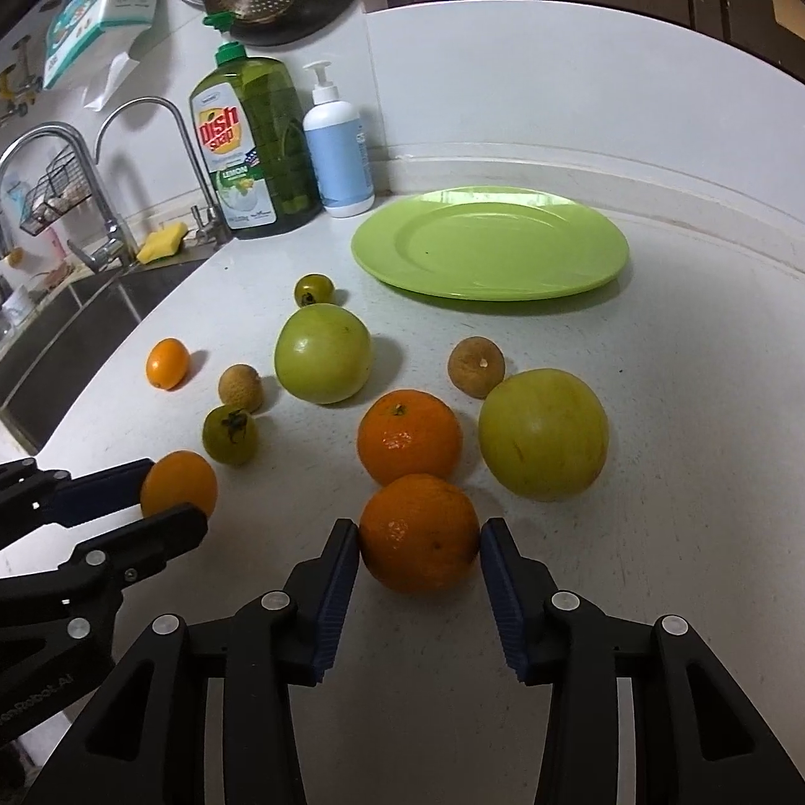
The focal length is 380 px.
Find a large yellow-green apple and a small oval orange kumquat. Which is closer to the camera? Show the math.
Large yellow-green apple: pixel (543, 434), depth ≈ 12.1 cm
Small oval orange kumquat: pixel (167, 363), depth ≈ 21.0 cm
Depths: 12.1 < 21.0
Closer: large yellow-green apple
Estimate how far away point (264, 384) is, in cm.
21.3
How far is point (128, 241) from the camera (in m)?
0.474
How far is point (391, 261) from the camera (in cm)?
26.1
